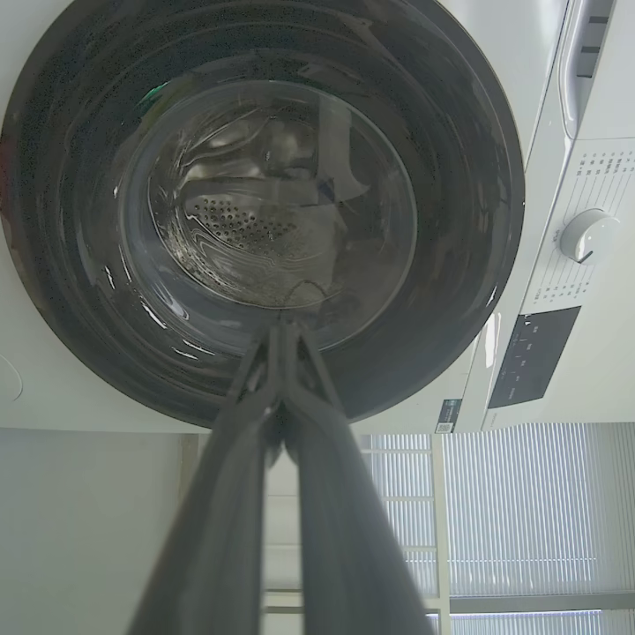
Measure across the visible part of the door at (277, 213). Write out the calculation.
Physical span ≈ 48.5 cm
Opposite edges: (1, 213), (522, 213)
Span in pixels = 522 - 1 = 521 px
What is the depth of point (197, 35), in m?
0.337
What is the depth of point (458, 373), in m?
0.539
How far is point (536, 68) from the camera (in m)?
0.360
